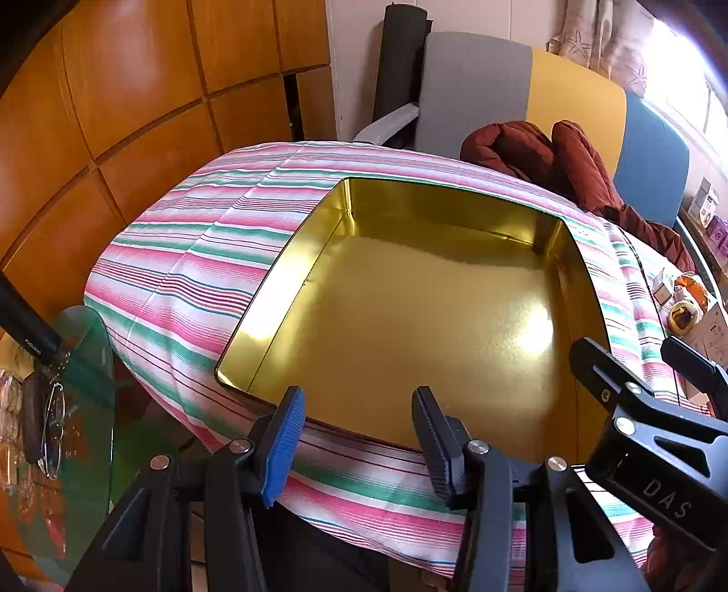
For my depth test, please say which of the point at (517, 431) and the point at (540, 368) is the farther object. the point at (540, 368)
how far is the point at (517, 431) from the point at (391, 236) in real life approximately 9.3 inches
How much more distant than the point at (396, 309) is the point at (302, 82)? approximately 22.1 inches
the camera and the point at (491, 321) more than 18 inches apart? no
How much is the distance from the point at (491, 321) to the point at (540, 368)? approximately 2.5 inches
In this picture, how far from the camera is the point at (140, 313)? approximately 10.2 inches
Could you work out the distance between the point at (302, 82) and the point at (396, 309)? approximately 43.9 inches
